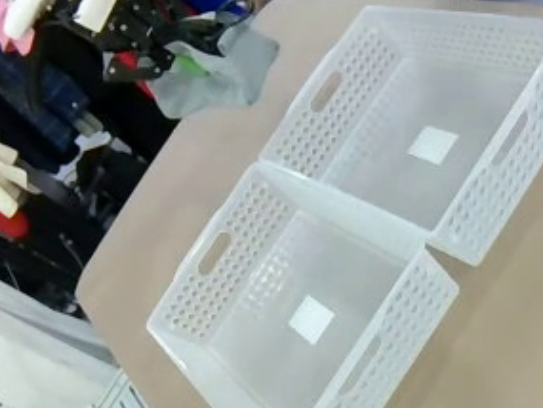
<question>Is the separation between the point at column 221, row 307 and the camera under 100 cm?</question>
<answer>Yes.</answer>
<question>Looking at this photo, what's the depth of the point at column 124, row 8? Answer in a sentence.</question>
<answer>Its depth is about 64.6 cm.</answer>
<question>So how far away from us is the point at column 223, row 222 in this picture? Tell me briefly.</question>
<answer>Estimated at 73.9 cm.</answer>
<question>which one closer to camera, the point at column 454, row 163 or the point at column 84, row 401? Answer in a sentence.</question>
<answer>The point at column 454, row 163 sits closer.</answer>
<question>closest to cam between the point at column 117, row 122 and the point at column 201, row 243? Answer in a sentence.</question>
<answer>The point at column 201, row 243 is closer.</answer>
